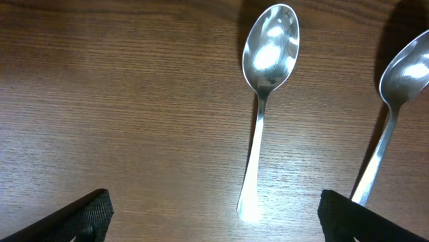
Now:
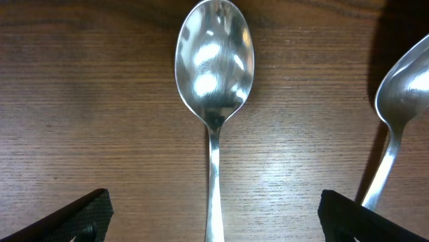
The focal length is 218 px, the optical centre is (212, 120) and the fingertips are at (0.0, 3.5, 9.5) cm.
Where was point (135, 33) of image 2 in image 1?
[216, 25]
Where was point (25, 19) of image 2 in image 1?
[144, 10]
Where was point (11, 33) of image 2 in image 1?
[132, 19]
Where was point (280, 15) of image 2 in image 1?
[316, 20]
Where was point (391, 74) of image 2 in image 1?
[392, 64]
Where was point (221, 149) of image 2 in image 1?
[264, 114]
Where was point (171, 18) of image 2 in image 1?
[242, 16]
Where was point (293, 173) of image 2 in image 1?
[315, 139]
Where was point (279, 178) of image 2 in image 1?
[303, 143]
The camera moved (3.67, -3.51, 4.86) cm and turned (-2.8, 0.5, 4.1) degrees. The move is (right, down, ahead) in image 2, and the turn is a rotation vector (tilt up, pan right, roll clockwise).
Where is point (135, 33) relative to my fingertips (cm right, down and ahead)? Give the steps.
Match in image 1: (216, 25)
Lens distortion: small
Corrected for the turn = (216, 25) rotated by (2.8, -0.5, -4.1) degrees = (207, 12)
Parallax in x = 207 − 135 = 72 px
Pixels from centre = 207 − 212 = -5 px
Depth = (focal length × move right − pixels from centre × move ahead) / parallax = (218 × 3.67 − (-5) × 4.86) / 72 = (800.06 − (-24.3)) / 72 = 824.36 / 72 = 11.4 cm
Right of the camera = (x − centre x) × depth / focal length = (135 − 212) × 11.4 / 218 = -4.0 cm
Down from the camera = (y − centre y) × depth / focal length = (33 − 120) × 11.4 / 218 = -4.5 cm
Offset = (right, down, depth) − fingertips = (-4.0, -4.5, 11.4) − (0.0, 3.5, 9.5) = (-4.0, -8.0, 1.9) cm
Would closing now pinch that exact spot? no
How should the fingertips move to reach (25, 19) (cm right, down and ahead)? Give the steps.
Match in image 1: (144, 10)
Lens distortion: small
Corrected for the turn = (144, 10) rotated by (2.8, -0.5, -4.1) degrees = (132, 1)
Parallax in x = 132 − 25 = 107 px
Pixels from centre = 132 − 212 = -80 px
Depth = (focal length × move right − pixels from centre × move ahead) / parallax = (218 × 3.67 − (-80) × 4.86) / 107 = (800.06 − (-388.8)) / 107 = 1188.86 / 107 = 11.1 cm
Right of the camera = (x − centre x) × depth / focal length = (25 − 212) × 11.1 / 218 = -9.5 cm
Down from the camera = (y − centre y) × depth / focal length = (19 − 120) × 11.1 / 218 = -5.1 cm
Offset = (right, down, depth) − fingertips = (-9.5, -5.1, 11.1) − (0.0, 3.5, 9.5) = (-9.5, -8.6, 1.6) cm
Would closing now pinch that exact spot? no
